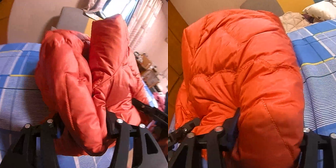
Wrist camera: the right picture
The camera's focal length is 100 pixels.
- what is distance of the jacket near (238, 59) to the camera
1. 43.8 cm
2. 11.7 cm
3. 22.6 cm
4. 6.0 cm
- 2.
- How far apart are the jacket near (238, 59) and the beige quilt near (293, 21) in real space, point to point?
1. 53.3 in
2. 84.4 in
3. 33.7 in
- 3.
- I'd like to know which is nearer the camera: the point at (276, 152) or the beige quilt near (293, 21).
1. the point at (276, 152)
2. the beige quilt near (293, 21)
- 1.
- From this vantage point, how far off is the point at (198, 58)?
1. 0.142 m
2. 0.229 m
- 1.
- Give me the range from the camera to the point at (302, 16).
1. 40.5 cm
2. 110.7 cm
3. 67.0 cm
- 3.
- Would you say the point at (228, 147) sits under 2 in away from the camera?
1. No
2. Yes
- 1.
